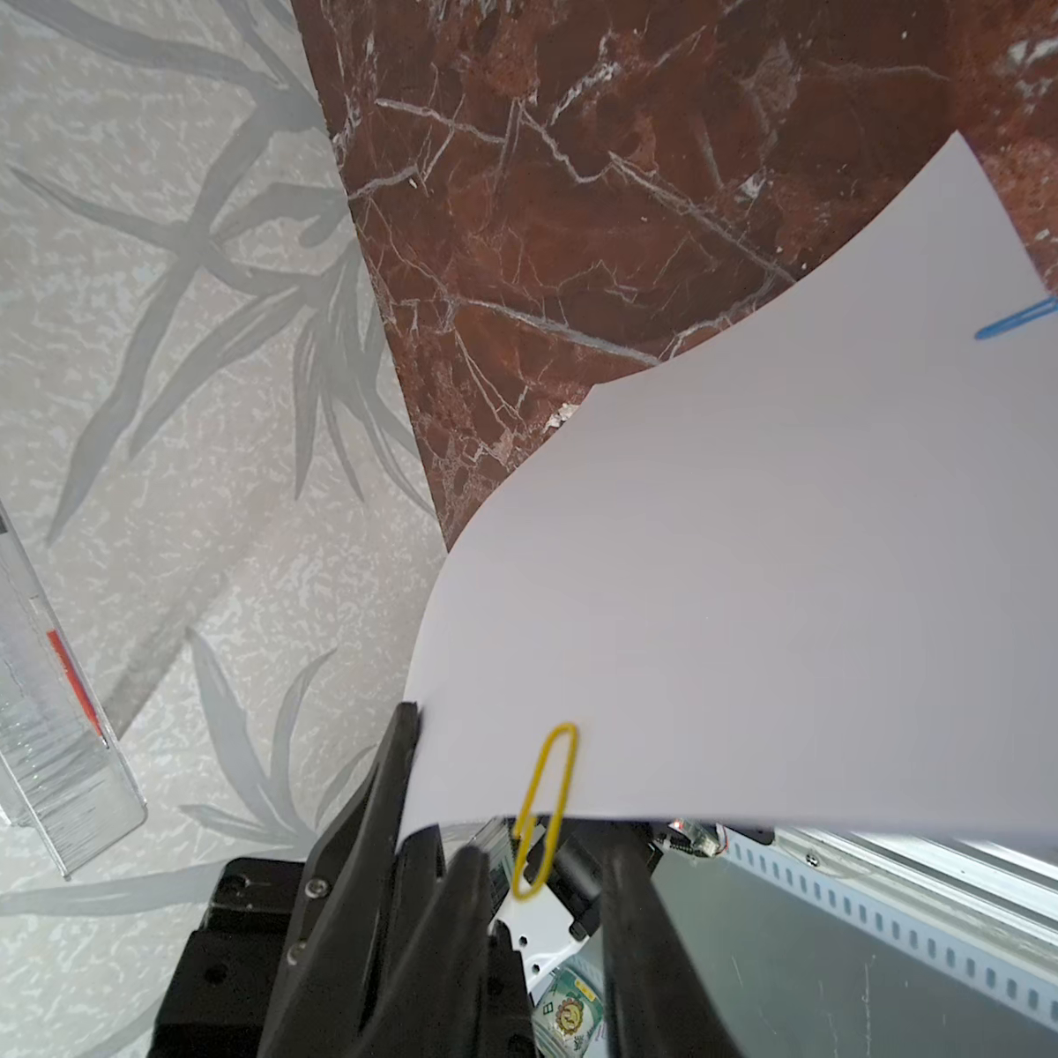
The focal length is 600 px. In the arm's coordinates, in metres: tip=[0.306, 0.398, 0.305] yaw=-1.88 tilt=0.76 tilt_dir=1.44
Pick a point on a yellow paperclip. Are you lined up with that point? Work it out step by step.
Yellow paperclip: at (569, 729)
Going straight down, the gripper lands at: (980, 376)
Offset right in the picture ≈ -0.017 m
Offset up in the picture ≈ -0.005 m
Picture right, in the arm's axes = (cos(yaw), sin(yaw)) = (cos(-1.88), sin(-1.88)) = (-0.304, -0.953)
Picture up, in the arm's axes = (-sin(yaw), cos(yaw)) = (0.953, -0.304)
Move = offset right × picture right + offset up × picture up = -0.017 × (-0.304, -0.953) + (-0.005) × (0.953, -0.304) = (0.000, 0.018) m
New position = tip + move = (0.306, 0.398) + (0.000, 0.018) = (0.306, 0.416) m
Length of the move = √(0.000² + 0.018²) = 0.018 m
Lined up (within 0.02 m)? 0.018 < 0.02, so yes
